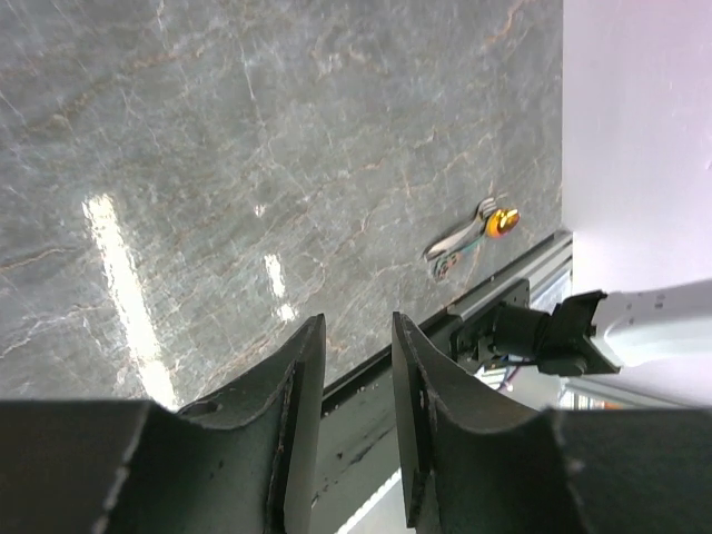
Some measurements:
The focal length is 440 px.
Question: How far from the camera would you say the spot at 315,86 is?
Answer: The depth is 31.4 centimeters.

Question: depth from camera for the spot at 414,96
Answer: About 39.9 centimeters.

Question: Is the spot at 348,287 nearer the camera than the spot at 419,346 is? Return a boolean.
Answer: false

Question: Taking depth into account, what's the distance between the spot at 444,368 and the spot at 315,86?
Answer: Best guess: 27.1 centimeters.

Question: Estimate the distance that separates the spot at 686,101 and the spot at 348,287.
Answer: 56.4 centimeters

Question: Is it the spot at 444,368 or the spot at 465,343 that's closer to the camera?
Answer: Pretty sure it's the spot at 444,368.

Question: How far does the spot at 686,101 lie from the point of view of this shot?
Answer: It's 59.0 centimeters away.

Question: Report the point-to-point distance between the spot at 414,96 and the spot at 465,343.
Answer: Approximately 27.9 centimeters.

